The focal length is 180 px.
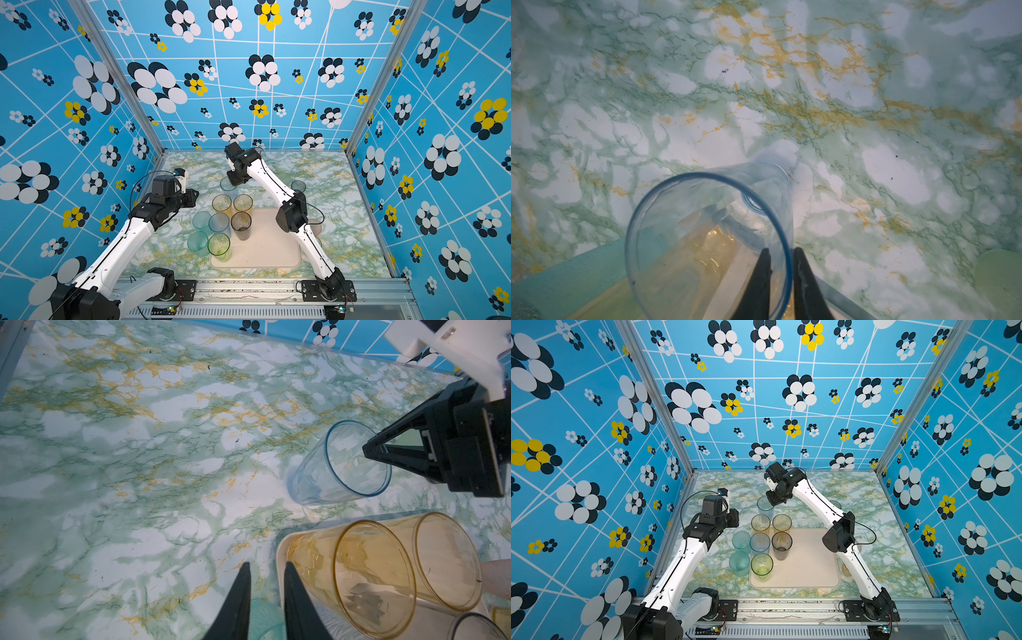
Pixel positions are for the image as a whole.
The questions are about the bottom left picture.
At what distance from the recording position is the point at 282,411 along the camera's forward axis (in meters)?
0.371

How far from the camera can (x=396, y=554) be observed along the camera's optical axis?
0.175m

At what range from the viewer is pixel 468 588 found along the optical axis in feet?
0.598

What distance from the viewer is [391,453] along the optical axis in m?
0.198

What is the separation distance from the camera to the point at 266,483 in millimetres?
314

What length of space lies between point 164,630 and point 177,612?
0.021m

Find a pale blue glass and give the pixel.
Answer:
(340, 470)

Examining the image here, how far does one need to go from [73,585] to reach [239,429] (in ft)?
0.967

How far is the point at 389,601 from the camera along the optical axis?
16.8 centimetres

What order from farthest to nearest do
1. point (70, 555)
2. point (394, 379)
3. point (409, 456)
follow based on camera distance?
1. point (394, 379)
2. point (70, 555)
3. point (409, 456)

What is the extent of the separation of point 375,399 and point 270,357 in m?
0.283

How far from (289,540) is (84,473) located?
309mm

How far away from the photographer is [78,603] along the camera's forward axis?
21.0 centimetres

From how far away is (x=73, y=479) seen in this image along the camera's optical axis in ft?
0.802

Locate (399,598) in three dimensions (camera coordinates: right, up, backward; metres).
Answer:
(0.124, -0.110, -0.164)

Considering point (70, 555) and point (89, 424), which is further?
point (89, 424)

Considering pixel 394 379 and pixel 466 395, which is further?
pixel 394 379

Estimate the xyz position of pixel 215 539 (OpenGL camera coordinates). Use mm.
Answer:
(-72, -96, -266)
